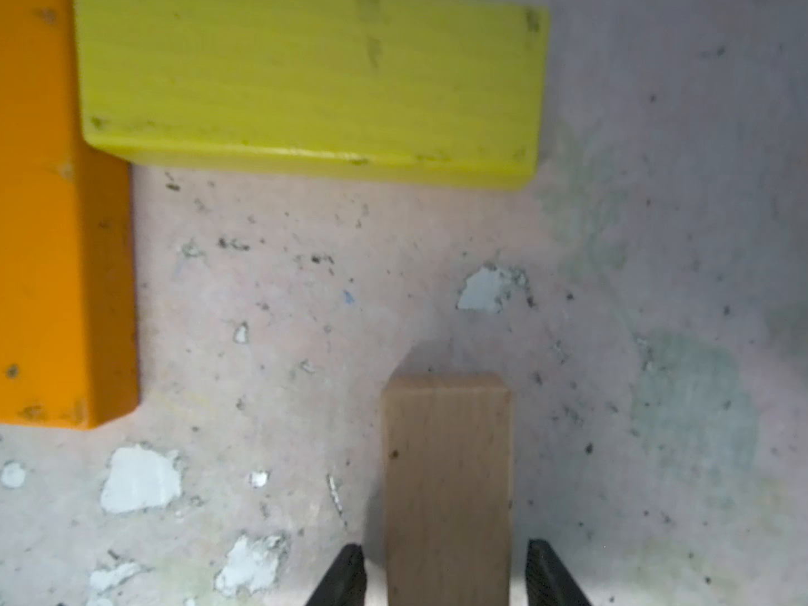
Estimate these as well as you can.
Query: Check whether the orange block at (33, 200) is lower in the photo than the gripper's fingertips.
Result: no
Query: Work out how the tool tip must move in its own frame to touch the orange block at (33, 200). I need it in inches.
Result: 3.2 inches left, then 3.1 inches up, then 0.6 inches forward
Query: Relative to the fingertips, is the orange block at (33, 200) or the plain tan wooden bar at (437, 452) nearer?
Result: the plain tan wooden bar
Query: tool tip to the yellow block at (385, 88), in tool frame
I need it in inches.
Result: 0.4 inches left, then 3.8 inches up, then 1.0 inches forward
